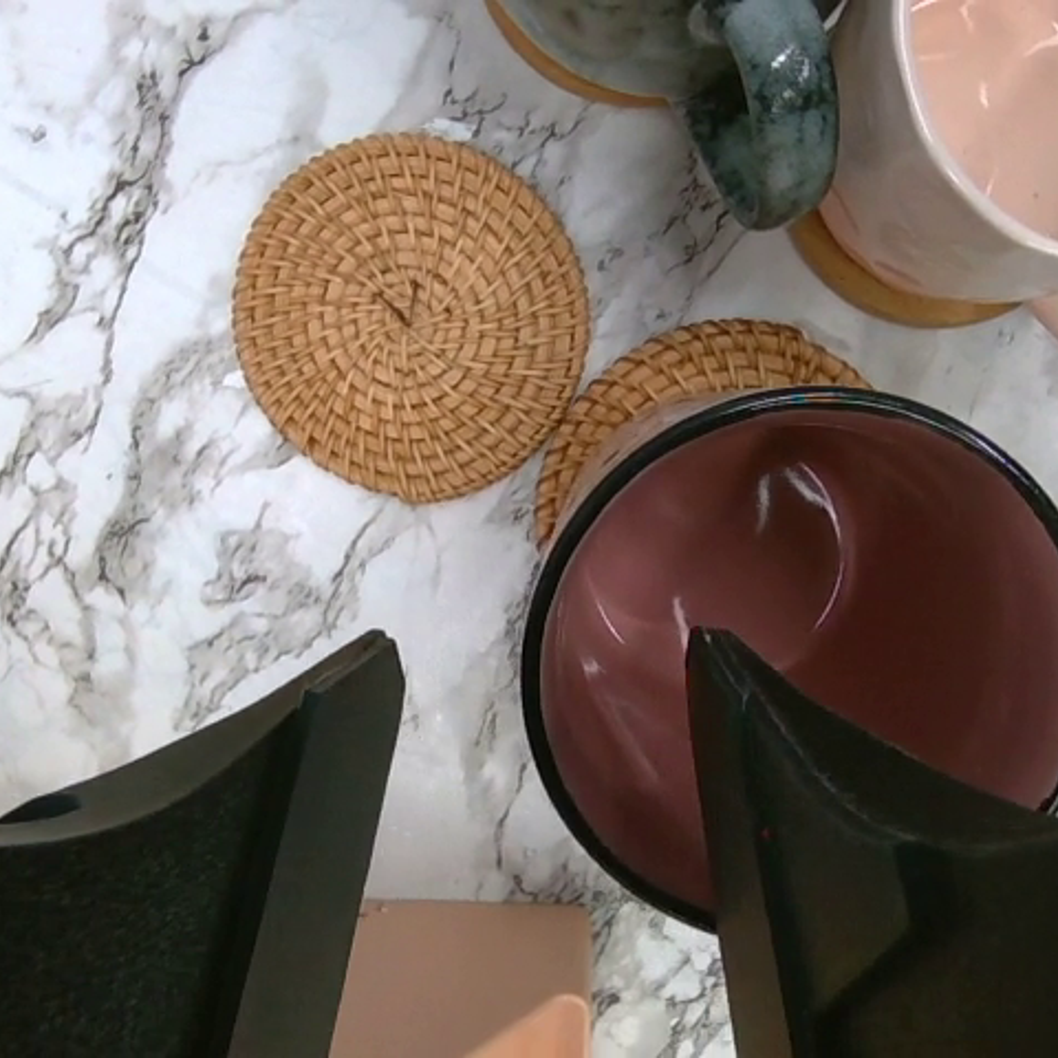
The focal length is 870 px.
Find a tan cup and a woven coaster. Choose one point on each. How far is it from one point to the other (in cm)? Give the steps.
Tan cup: at (1048, 153), depth ≈ 22.4 cm
Woven coaster: at (411, 309), depth ≈ 23.8 cm
Offset in the image plane ≈ 17.3 cm
Depth offset = 23.8 - 22.4 = 1.4 cm
Total distance = sqrt(offset in the image plane^2 + depth offset^2) = sqrt(17.3^2 + 1.4^2) = 17.4 cm
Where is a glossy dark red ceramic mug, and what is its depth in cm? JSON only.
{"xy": [836, 541], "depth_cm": 22.1}
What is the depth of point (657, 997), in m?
0.275
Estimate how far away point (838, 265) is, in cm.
23.1
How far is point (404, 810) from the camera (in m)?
0.267
